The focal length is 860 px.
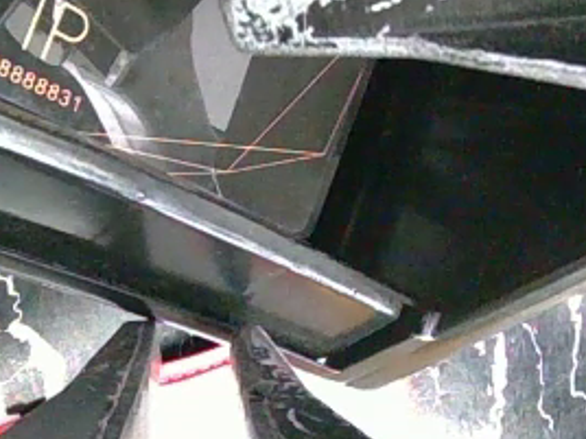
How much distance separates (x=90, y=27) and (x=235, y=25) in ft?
0.087

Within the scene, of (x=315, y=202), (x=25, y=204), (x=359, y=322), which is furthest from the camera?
(x=315, y=202)

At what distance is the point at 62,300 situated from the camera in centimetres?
16.2

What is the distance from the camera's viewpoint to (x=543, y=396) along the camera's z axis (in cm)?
28.0

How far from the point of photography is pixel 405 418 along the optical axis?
0.237 metres

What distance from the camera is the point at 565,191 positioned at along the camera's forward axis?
15.0 centimetres

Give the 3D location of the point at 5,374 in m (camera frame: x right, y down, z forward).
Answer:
(-0.055, 0.030, 0.157)

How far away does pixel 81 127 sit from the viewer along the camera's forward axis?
0.137m

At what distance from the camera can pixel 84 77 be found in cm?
13.6

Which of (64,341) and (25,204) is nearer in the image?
(25,204)

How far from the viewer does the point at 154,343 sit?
0.452ft

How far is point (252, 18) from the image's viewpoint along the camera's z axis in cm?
12.2

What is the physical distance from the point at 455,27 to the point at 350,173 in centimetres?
6.3

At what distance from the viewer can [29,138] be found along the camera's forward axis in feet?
0.347

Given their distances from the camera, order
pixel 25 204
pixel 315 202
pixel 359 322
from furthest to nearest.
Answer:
pixel 315 202
pixel 359 322
pixel 25 204

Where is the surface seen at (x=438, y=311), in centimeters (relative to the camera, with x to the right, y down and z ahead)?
(2.6, 1.7, 15.8)

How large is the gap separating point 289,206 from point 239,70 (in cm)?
3.0

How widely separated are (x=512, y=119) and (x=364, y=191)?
1.32 inches

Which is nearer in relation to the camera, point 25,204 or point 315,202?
point 25,204

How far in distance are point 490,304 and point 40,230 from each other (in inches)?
3.10

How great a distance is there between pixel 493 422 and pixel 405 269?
11.6 centimetres

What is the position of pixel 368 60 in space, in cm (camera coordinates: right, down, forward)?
(1.5, -3.3, 17.8)
